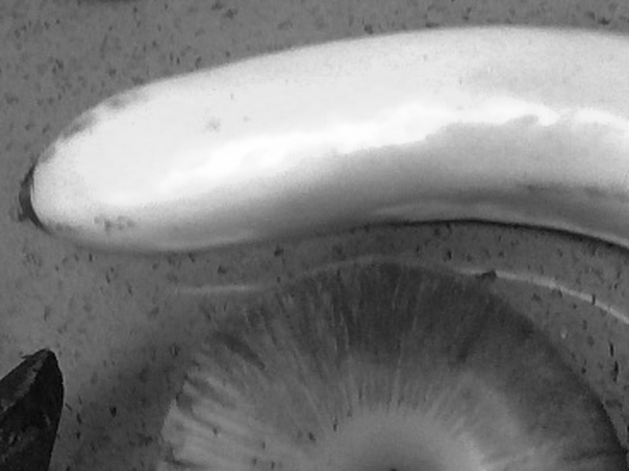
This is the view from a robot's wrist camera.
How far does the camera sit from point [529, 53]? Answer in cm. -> 13.2 centimeters
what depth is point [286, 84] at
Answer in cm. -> 13.3 centimeters
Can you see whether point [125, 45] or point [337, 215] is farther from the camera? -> point [125, 45]
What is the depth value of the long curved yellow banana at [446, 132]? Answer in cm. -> 12.9 centimeters
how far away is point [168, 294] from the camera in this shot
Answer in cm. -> 15.6 centimeters
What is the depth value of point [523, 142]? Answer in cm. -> 13.0 centimeters
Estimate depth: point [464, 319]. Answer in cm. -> 9.3 centimeters
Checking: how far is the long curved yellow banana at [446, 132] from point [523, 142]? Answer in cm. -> 1.4 centimeters
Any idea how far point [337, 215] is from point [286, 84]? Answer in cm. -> 2.8 centimeters
